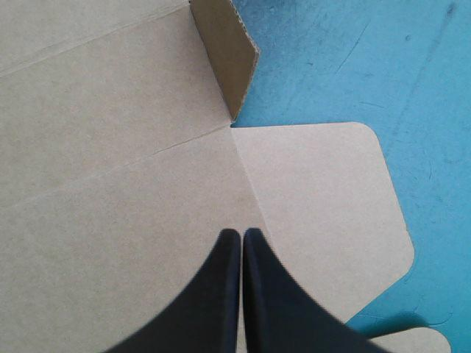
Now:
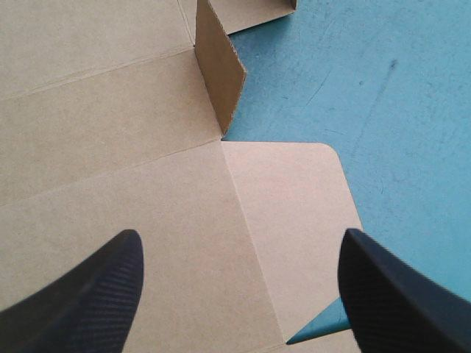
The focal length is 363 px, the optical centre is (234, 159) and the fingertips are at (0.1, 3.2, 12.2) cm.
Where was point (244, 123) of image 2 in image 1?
[259, 99]
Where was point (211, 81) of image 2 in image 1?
[214, 52]
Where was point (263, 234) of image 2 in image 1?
[286, 234]
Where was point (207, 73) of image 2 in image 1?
[209, 42]
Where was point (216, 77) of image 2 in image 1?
[220, 50]
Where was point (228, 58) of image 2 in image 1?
[233, 29]
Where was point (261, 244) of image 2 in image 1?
[284, 246]
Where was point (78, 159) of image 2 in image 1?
[62, 157]
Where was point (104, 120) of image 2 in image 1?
[88, 107]
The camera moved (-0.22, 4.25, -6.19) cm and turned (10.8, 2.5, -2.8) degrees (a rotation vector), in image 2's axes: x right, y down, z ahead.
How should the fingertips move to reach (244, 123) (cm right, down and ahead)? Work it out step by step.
In image 1: (259, 99)
Lens distortion: small
With the camera's turn undone = (259, 99) rotated by (-10.8, -2.5, 2.8) degrees = (244, 169)
Disparity in y = 169 - 123 = 46 px
Pixels from centre = 169 - 159 = 10 px
Depth = (focal length * move down - pixels from centre * move ahead) / disparity = (363 * 4.25 - 10 * (-6.19)) / 46 = (1542.75 - (-61.9)) / 46 = 1604.65 / 46 = 34.9 cm
Right of the camera = (x - centre x) * depth / focal length = (244 - 234) * 34.9 / 363 = 1.0 cm
Down from the camera = (y - centre y) * depth / focal length = (123 - 159) * 34.9 / 363 = -3.5 cm
Offset = (right, down, depth) - fingertips = (1.0, -3.5, 34.9) - (0.1, 3.2, 12.2) = (0.9, -6.7, 22.7) cm
Between the fingers? no
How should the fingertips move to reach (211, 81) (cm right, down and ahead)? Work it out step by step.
In image 1: (214, 52)
Lens distortion: small
With the camera's turn undone = (214, 52) rotated by (-10.8, -2.5, 2.8) degrees = (202, 122)
Disparity in y = 122 - 81 = 41 px
Pixels from centre = 122 - 159 = -37 px
Depth = (focal length * move down - pixels from centre * move ahead) / disparity = (363 * 4.25 - (-37) * (-6.19)) / 41 = (1542.75 - 229.03) / 41 = 1313.72 / 41 = 32.0 cm
Right of the camera = (x - centre x) * depth / focal length = (211 - 234) * 32.0 / 363 = -2.0 cm
Down from the camera = (y - centre y) * depth / focal length = (81 - 159) * 32.0 / 363 = -6.9 cm
Offset = (right, down, depth) - fingertips = (-2.0, -6.9, 32.0) - (0.1, 3.2, 12.2) = (-2.1, -10.1, 19.8) cm
Between the fingers? no
